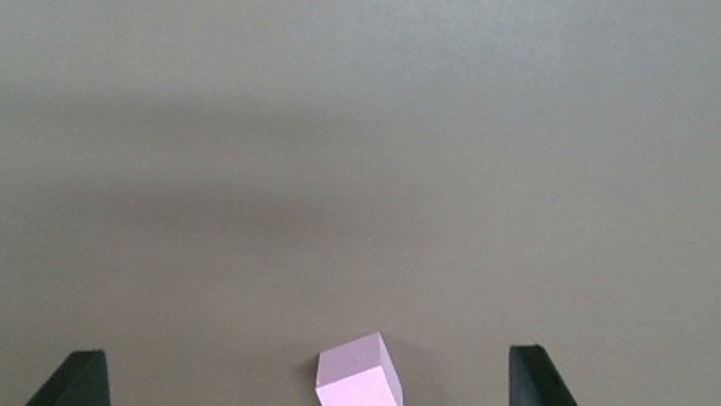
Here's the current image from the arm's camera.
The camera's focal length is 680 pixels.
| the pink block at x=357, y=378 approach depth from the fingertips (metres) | 0.380 |
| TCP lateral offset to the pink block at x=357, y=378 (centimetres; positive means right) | 1.6 |
